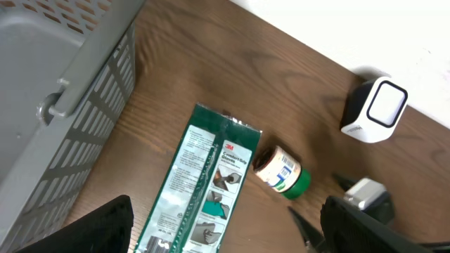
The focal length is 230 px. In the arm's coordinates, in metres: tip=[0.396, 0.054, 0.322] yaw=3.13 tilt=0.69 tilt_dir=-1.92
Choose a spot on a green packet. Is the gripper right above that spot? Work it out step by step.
Green packet: at (194, 204)
Where the gripper would land: (175, 179)
Offset right in the picture ≈ 0.033 m
Offset up in the picture ≈ -0.043 m
Picture right, in the arm's axes = (cos(yaw), sin(yaw)) = (cos(3.13), sin(3.13)) = (-1.000, 0.012)
Picture up, in the arm's axes = (-sin(yaw), cos(yaw)) = (-0.012, -1.000)
Move = offset right · picture right + offset up · picture up = 0.033 · (-1.000, 0.012) + (-0.043) · (-0.012, -1.000) = (-0.032, 0.043) m
New position = tip + move = (0.396, 0.054) + (-0.032, 0.043) = (0.364, 0.097) m
Length of the move = √((-0.032)² + 0.043²) = 0.054 m
Lined up (within 0.02 m)? 0.054 ≥ 0.02, so no
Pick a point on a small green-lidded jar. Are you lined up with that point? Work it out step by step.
Small green-lidded jar: at (278, 169)
Where the gripper would land: (175, 179)
Offset right in the picture ≈ 0.166 m
Offset up in the picture ≈ 0.019 m
Picture right, in the arm's axes = (cos(yaw), sin(yaw)) = (cos(3.13), sin(3.13)) = (-1.000, 0.012)
Picture up, in the arm's axes = (-sin(yaw), cos(yaw)) = (-0.012, -1.000)
Move = offset right · picture right + offset up · picture up = 0.166 · (-1.000, 0.012) + 0.019 · (-0.012, -1.000) = (-0.166, -0.017) m
New position = tip + move = (0.396, 0.054) + (-0.166, -0.017) = (0.230, 0.037) m
Length of the move = √((-0.166)² + (-0.017)²) = 0.167 m
Lined up (within 0.02 m)? 0.167 ≥ 0.02, so no
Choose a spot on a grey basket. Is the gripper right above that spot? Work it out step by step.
Grey basket: at (67, 37)
Where the gripper would land: (175, 179)
Offset right in the picture ≈ -0.190 m
Offset up in the picture ≈ 0.228 m
Picture right, in the arm's axes = (cos(yaw), sin(yaw)) = (cos(3.13), sin(3.13)) = (-1.000, 0.012)
Picture up, in the arm's axes = (-sin(yaw), cos(yaw)) = (-0.012, -1.000)
Move = offset right · picture right + offset up · picture up = -0.190 · (-1.000, 0.012) + 0.228 · (-0.012, -1.000) = (0.187, -0.230) m
New position = tip + move = (0.396, 0.054) + (0.187, -0.230) = (0.583, -0.176) m
Length of the move = √(0.187² + (-0.230)²) = 0.296 m
Lined up (within 0.02 m)? 0.296 ≥ 0.02, so no
